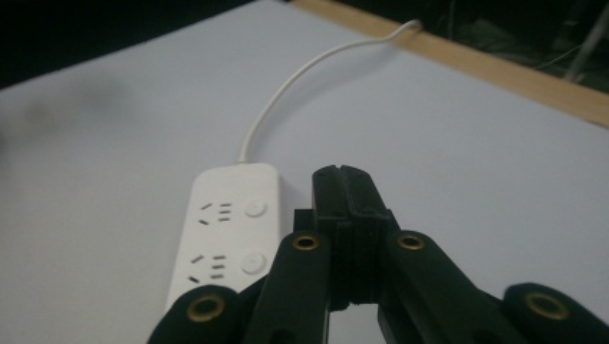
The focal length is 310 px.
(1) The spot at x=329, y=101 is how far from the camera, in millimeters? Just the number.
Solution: 359
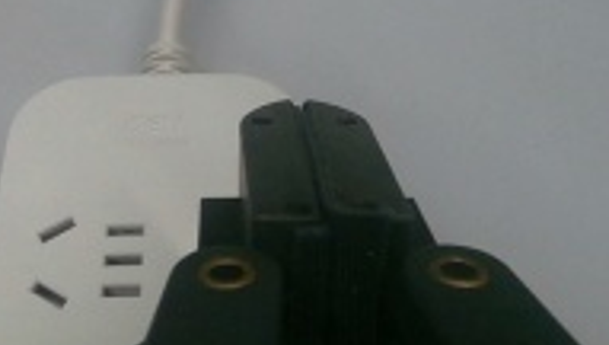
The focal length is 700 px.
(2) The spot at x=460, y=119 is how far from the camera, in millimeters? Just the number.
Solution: 211
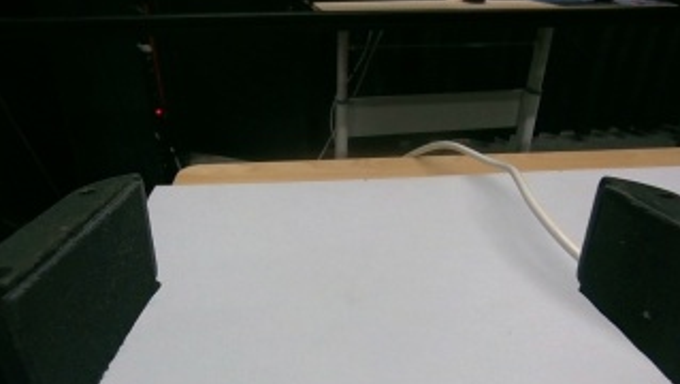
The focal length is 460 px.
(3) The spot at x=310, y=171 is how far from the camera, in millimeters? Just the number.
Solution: 535
